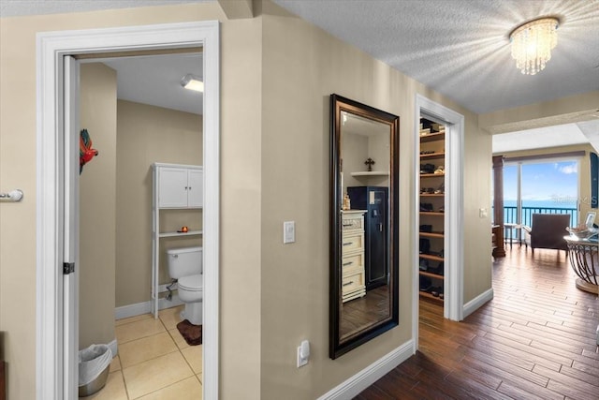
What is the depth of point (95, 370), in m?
1.84
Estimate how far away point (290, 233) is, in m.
1.47
